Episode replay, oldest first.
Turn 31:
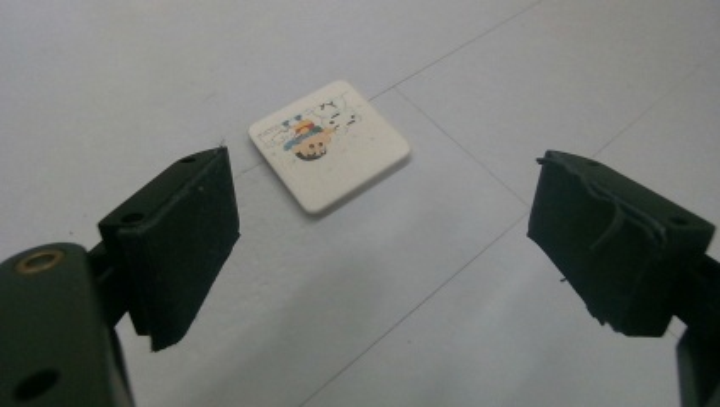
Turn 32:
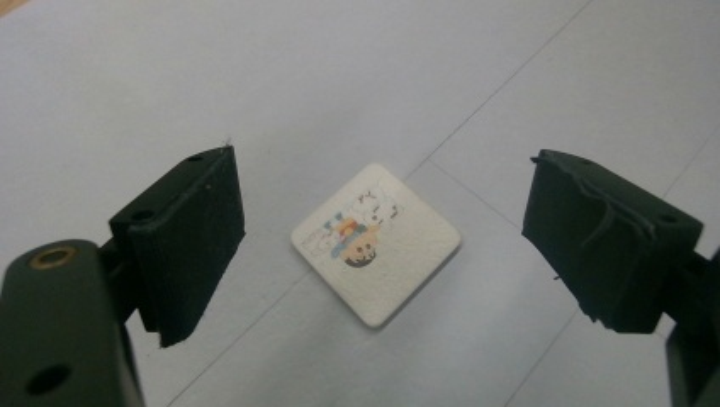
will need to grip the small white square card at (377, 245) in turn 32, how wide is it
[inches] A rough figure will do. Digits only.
2

